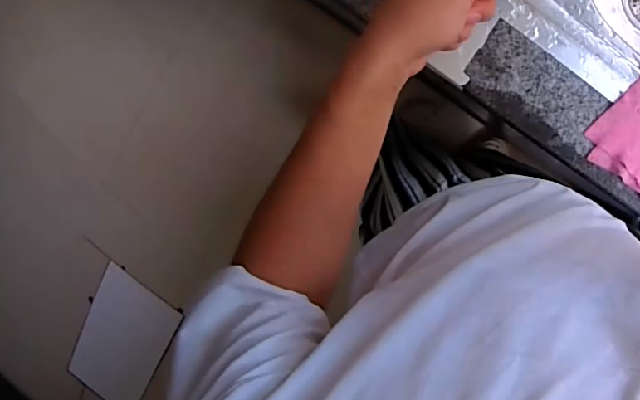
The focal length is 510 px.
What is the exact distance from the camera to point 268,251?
34.9cm

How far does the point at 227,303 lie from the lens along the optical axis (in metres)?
0.335

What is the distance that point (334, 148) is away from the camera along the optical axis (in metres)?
0.328

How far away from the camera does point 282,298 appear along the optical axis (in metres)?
0.341

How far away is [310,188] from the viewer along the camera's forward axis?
0.333 m

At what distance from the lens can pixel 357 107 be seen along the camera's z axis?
0.319m

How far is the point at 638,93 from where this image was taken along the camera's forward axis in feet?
1.493

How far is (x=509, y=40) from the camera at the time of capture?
0.463m

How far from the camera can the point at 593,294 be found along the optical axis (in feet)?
0.814
